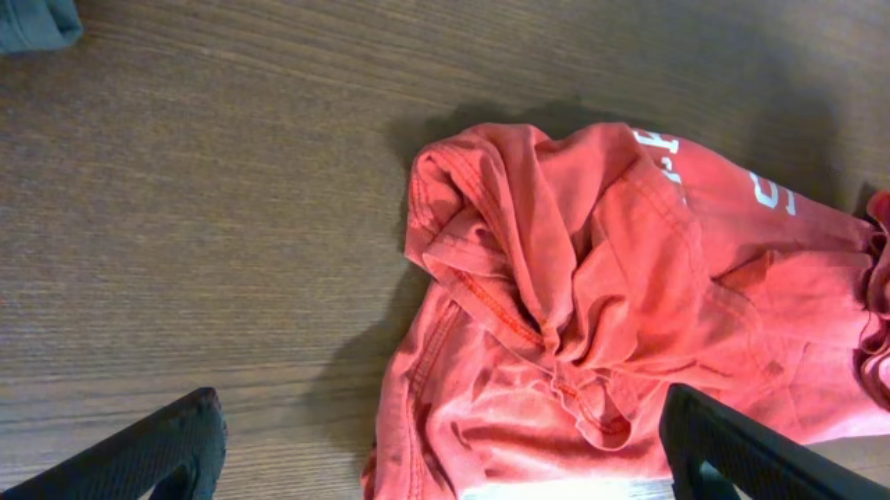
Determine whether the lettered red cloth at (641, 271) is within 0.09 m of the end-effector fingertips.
No

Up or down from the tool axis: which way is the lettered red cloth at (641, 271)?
Down

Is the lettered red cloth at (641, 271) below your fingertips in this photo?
No

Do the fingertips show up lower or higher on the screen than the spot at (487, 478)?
Higher

